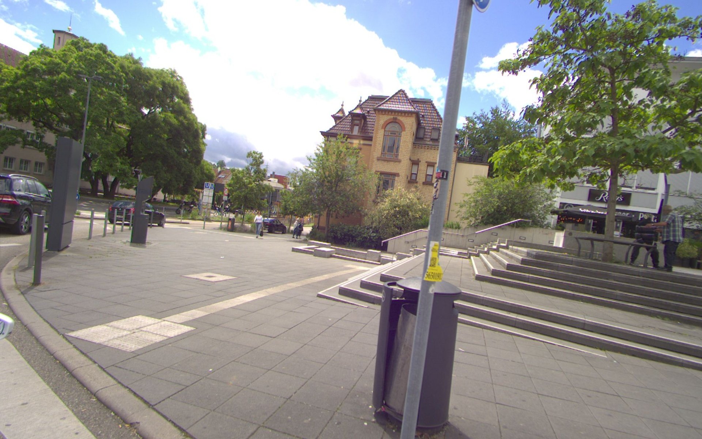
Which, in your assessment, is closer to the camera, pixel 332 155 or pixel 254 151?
pixel 332 155

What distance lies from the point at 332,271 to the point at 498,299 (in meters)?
5.66

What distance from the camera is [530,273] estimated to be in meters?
8.08

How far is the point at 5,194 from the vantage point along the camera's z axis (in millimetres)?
10173

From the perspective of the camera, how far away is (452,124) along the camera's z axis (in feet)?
6.26

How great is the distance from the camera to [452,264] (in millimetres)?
11219

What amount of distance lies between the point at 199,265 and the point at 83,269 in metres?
2.49

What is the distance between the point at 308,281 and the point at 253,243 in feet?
38.0

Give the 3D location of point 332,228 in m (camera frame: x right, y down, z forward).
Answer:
(-1.47, -0.08, 26.06)

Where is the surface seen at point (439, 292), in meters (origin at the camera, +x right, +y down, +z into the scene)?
(1.58, 1.10, 6.58)

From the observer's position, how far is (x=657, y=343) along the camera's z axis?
505cm

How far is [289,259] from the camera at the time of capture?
13250 mm

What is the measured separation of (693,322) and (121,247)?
13494 millimetres

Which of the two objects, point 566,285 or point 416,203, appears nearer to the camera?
point 566,285

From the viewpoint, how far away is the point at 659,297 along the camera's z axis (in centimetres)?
697

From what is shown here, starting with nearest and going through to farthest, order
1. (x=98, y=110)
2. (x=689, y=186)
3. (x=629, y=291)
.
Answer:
(x=629, y=291) < (x=689, y=186) < (x=98, y=110)

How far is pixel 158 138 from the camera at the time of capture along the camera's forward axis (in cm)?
3939

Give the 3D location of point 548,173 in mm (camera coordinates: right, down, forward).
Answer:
(4774, -1302, 8772)

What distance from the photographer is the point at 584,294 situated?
285 inches

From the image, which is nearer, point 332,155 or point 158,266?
point 158,266

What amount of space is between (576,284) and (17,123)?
62.5 m

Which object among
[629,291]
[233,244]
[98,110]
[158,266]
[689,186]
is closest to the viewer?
[629,291]

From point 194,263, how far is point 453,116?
8.77m
